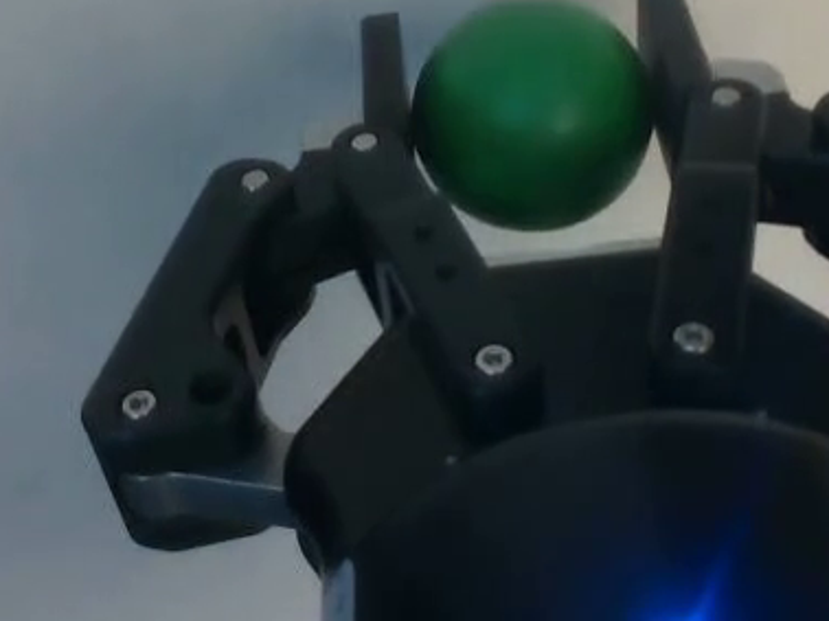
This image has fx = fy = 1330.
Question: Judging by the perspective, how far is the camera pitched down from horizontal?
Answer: 47 deg

